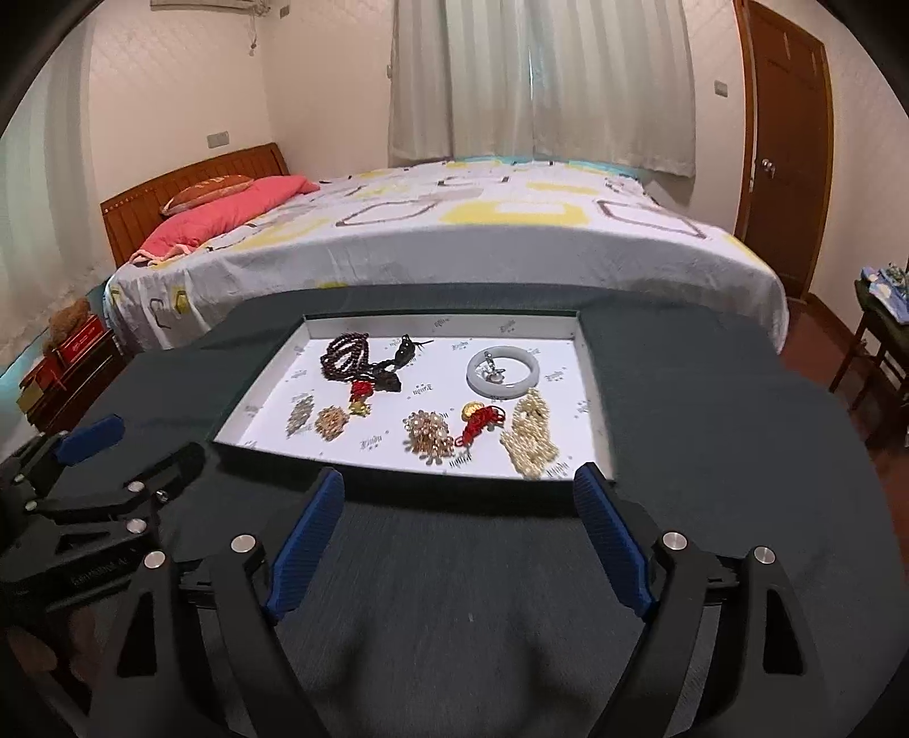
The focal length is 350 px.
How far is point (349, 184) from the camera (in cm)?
136.6
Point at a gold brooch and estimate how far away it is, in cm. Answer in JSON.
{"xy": [330, 422], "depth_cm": 29.1}
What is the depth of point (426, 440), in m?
0.27
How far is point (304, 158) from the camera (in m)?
1.74
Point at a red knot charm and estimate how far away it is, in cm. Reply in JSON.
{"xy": [479, 420], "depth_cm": 27.5}
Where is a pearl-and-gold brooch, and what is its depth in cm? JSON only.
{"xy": [429, 435], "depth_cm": 27.1}
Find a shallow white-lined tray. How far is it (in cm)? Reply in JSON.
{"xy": [588, 386], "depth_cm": 29.2}
